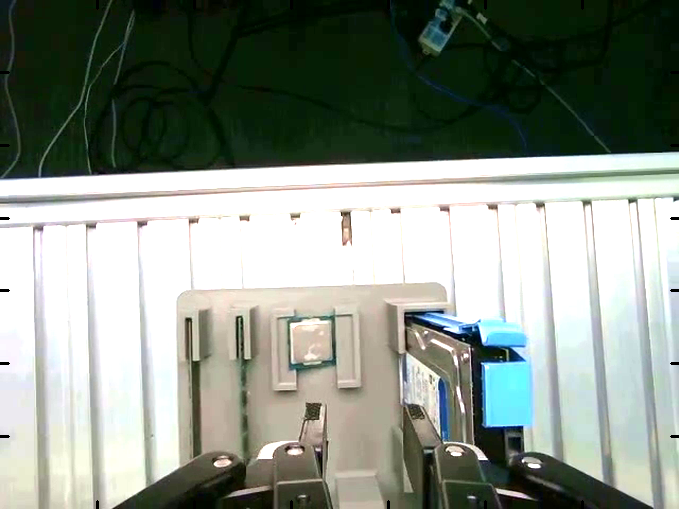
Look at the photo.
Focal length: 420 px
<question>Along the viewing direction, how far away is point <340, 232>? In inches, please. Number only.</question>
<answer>13.1</answer>
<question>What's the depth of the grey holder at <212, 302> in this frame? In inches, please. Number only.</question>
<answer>12.5</answer>
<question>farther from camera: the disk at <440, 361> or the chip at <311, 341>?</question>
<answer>chip</answer>
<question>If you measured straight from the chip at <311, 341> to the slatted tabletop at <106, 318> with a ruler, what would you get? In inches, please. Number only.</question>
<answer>6.3</answer>
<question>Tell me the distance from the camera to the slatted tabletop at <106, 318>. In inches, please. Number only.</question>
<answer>12.6</answer>
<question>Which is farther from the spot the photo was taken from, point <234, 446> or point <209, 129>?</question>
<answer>point <209, 129></answer>
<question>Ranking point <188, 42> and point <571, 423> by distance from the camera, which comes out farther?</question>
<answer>point <188, 42></answer>
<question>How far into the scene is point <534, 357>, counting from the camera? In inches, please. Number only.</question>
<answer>13.2</answer>
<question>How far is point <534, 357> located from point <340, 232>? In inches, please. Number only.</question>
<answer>7.3</answer>
